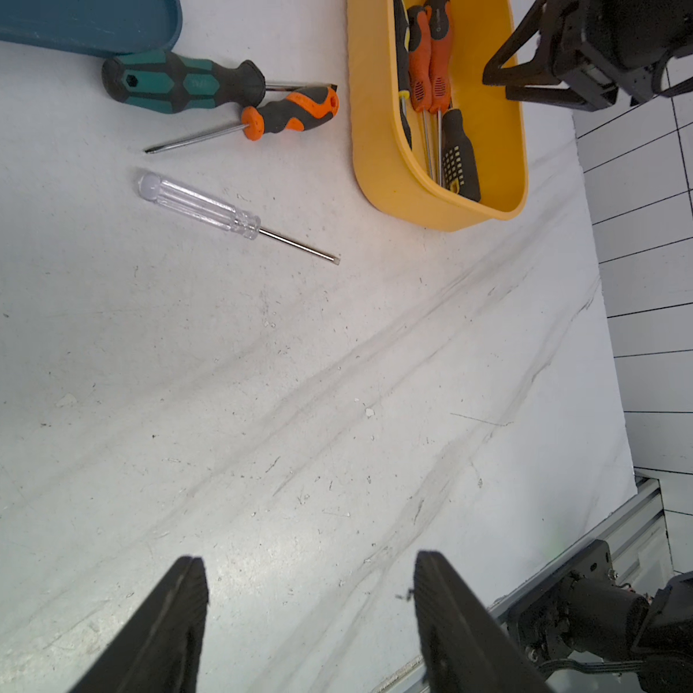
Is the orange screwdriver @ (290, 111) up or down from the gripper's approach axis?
up
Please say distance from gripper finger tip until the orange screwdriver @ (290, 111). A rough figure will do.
about 27 cm
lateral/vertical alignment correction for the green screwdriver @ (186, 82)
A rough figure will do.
7 cm left, 11 cm up
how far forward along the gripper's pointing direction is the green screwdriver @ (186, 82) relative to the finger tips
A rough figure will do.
about 20 cm
